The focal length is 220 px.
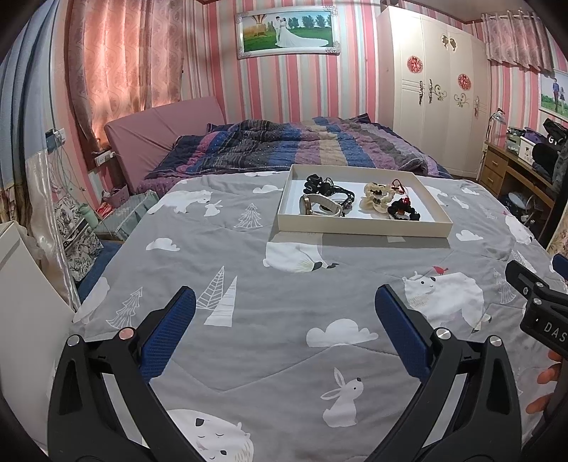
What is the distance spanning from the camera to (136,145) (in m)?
1.293

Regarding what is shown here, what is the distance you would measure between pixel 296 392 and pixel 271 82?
10.323 feet

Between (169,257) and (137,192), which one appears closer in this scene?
(169,257)

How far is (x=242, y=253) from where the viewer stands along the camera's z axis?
0.340 metres

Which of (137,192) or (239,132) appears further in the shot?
(239,132)

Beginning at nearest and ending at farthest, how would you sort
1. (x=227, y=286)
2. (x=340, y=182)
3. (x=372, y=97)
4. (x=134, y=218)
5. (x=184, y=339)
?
(x=184, y=339) < (x=227, y=286) < (x=340, y=182) < (x=134, y=218) < (x=372, y=97)

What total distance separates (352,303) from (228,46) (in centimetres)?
332.3

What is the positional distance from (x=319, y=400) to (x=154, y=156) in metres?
1.861

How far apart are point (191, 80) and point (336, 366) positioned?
115.99 inches

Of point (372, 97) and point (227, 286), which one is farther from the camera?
point (372, 97)

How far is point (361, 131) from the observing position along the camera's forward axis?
1.981 meters

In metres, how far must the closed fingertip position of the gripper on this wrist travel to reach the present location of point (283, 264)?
0.188

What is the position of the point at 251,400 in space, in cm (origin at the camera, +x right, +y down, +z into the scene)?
(-3.2, 16.9, 16.3)

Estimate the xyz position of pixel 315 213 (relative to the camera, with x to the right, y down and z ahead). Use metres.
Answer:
(0.060, -0.026, 0.415)

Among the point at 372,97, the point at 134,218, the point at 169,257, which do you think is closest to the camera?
the point at 169,257

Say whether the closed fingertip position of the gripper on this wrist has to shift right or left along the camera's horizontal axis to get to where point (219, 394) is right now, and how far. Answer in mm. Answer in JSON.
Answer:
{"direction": "left", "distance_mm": 64}

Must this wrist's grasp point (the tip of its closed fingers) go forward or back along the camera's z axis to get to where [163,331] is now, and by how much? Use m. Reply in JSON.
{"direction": "back", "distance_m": 0.057}

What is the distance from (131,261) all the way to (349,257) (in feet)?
1.238

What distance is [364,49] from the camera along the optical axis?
6.771 feet

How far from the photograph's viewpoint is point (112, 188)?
1.209m

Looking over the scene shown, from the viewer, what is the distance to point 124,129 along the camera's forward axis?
1167 millimetres

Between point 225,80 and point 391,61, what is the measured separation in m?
2.177

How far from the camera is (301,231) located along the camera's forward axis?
0.377 meters

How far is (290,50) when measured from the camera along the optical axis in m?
2.191

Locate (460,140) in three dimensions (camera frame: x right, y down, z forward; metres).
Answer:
(2.319, -1.133, 2.005)

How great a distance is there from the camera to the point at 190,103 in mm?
2044

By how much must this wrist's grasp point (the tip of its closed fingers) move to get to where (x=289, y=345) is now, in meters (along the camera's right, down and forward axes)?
(0.007, 0.094, 0.084)
